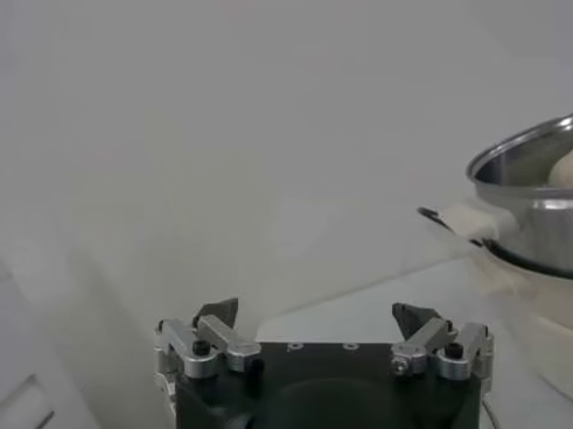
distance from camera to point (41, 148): 64.3 cm
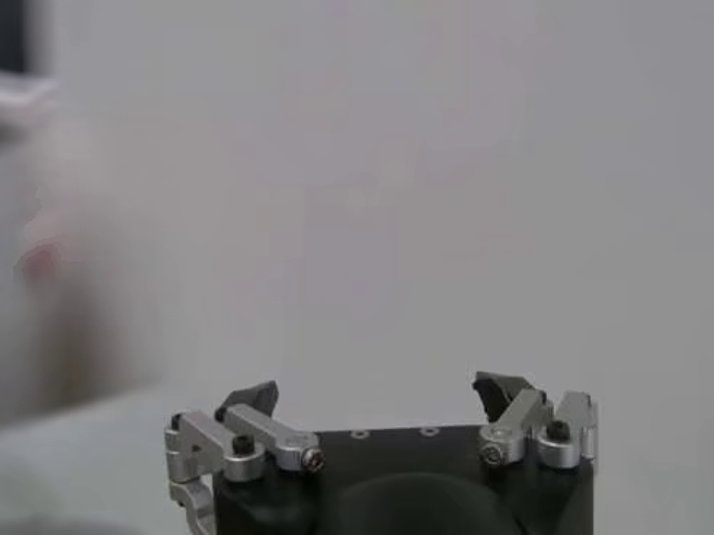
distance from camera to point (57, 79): 65.0 cm
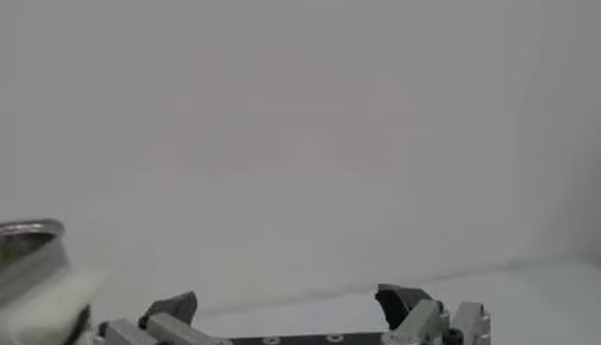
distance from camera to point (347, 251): 61.2 cm
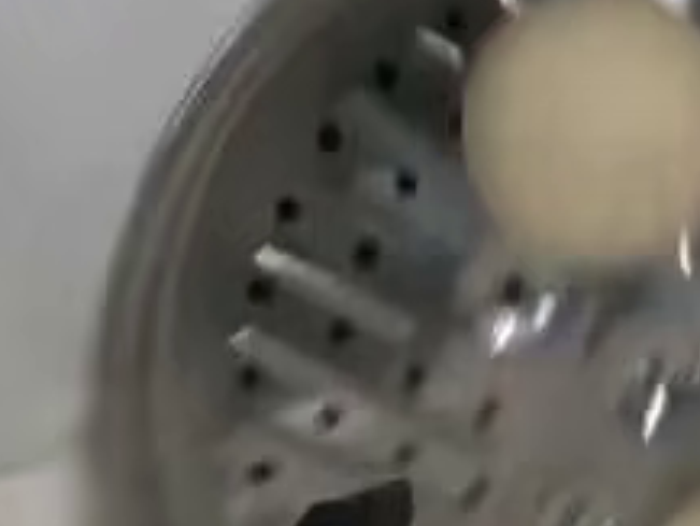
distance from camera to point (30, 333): 46.1 cm
